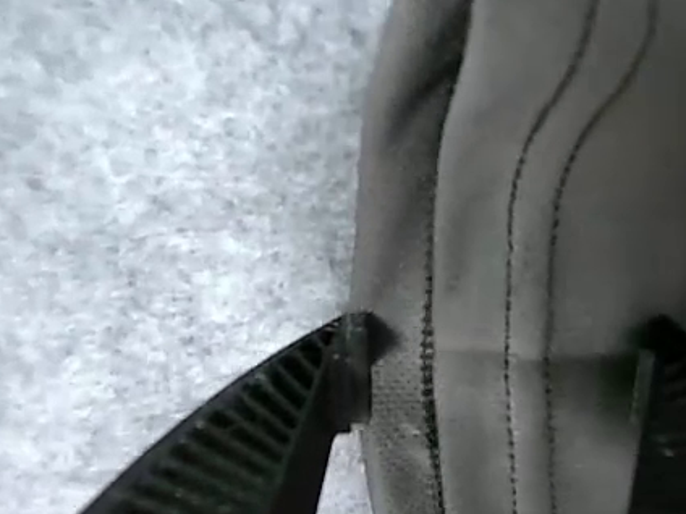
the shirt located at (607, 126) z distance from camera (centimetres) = 10.0
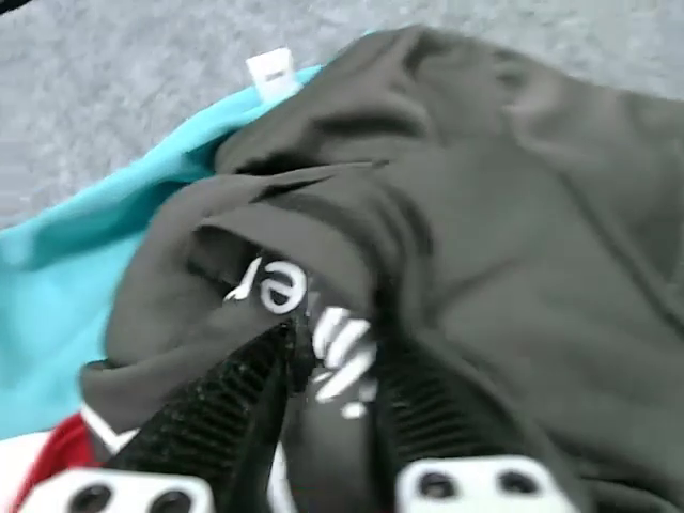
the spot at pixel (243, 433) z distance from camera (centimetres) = 9.3
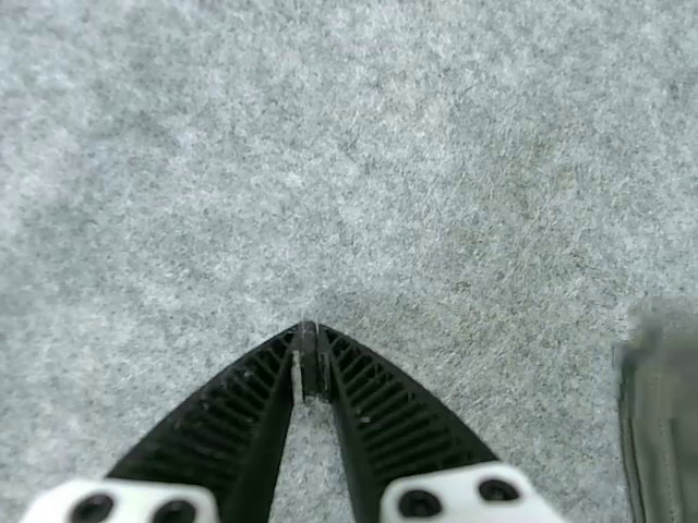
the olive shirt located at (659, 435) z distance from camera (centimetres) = 16.6
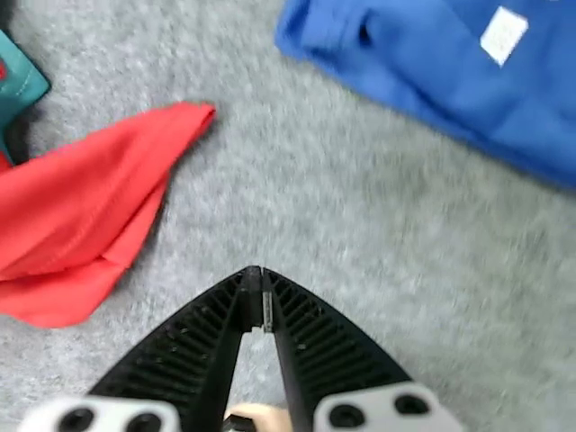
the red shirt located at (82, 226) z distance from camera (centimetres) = 18.0
